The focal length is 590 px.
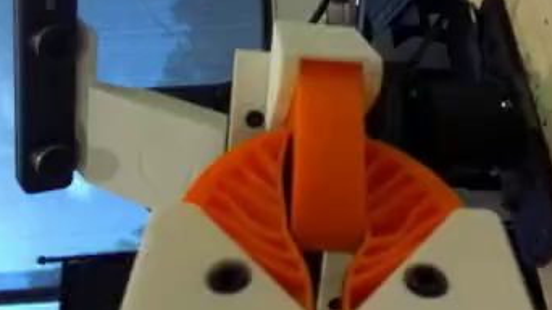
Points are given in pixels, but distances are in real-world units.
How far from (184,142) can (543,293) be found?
0.903ft

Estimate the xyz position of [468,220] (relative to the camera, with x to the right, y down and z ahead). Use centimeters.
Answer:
(3.1, 1.1, 9.5)

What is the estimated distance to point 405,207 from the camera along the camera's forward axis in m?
0.102

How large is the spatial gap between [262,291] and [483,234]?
0.036 meters

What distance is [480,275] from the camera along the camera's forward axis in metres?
0.085

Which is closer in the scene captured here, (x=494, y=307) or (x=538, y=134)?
(x=494, y=307)

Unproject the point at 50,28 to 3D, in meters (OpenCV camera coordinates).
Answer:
(-0.104, -0.059, 0.276)

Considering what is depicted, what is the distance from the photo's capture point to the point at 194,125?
0.952 feet

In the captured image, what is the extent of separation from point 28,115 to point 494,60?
32.5cm

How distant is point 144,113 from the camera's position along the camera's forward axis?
0.962 feet

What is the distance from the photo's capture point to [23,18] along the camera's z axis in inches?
10.68

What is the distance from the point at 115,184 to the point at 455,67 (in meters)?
0.344

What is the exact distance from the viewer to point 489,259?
0.088 m

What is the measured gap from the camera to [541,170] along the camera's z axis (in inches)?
14.76

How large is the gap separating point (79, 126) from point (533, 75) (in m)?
0.292

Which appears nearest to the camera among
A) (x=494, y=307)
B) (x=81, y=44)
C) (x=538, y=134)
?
(x=494, y=307)

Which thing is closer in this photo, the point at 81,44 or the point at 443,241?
the point at 443,241

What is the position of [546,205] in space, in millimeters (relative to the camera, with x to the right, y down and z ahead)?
(172, 32, 369)

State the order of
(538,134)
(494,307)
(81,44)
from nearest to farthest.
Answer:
(494,307) → (81,44) → (538,134)

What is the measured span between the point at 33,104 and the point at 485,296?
0.254m

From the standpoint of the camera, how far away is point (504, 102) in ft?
1.313

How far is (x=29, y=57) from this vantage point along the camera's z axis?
10.96 inches
